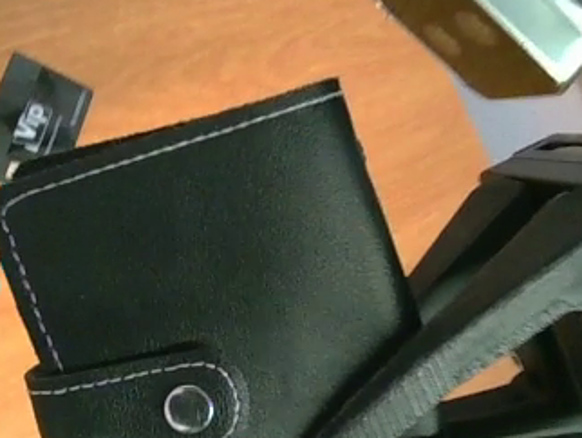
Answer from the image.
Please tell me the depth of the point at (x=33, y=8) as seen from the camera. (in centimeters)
Around 43.6 centimetres.
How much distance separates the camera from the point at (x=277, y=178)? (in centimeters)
Around 14.1 centimetres.
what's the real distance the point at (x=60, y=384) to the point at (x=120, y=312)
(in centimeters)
Around 1.9 centimetres.
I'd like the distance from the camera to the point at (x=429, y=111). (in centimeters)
Around 65.3 centimetres.
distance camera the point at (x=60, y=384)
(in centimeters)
Around 13.6 centimetres.
